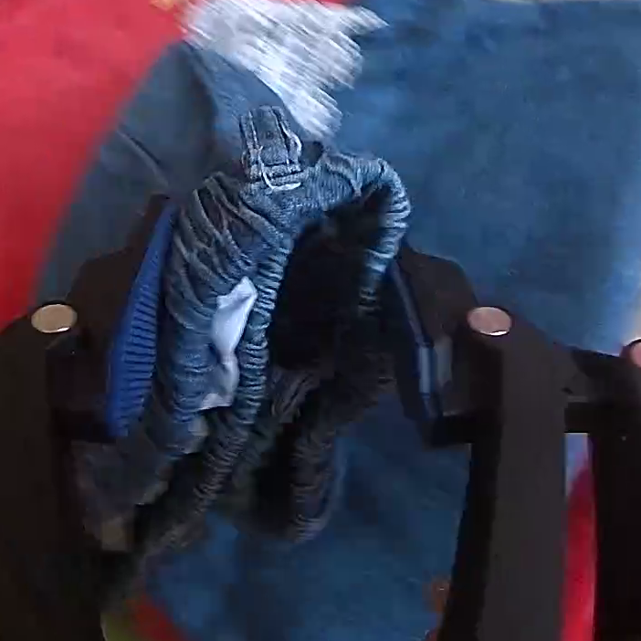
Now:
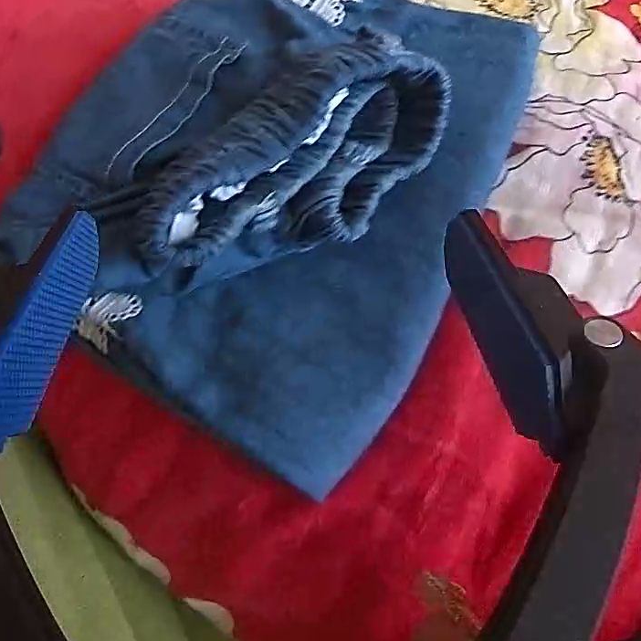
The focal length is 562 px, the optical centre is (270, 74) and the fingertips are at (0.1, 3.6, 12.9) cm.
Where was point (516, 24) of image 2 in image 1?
out of view
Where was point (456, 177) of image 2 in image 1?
[570, 326]
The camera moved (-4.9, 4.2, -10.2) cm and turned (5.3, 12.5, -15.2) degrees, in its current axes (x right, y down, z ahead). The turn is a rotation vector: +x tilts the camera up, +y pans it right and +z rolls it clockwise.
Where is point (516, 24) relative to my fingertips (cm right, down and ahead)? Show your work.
Match in image 1: out of view, so can't triangulate
Depth ≈ 26.6 cm
Right of the camera ≈ 12.6 cm
Down from the camera ≈ -2.5 cm
From the fingertips = (right, down, depth) − fingertips = (12.6, -2.5, 26.6) − (0.1, 3.6, 12.9) = (12.5, -6.1, 13.7) cm
Between the fingers? no
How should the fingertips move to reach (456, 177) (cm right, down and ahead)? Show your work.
Match in image 1: (570, 326)
Lens distortion: too large to triangulate
Depth ≈ 21.3 cm
Right of the camera ≈ 7.4 cm
Down from the camera ≈ 4.1 cm
From the fingertips = (right, down, depth) − fingertips = (7.4, 4.1, 21.3) − (0.1, 3.6, 12.9) = (7.3, 0.5, 8.4) cm
Between the fingers? no
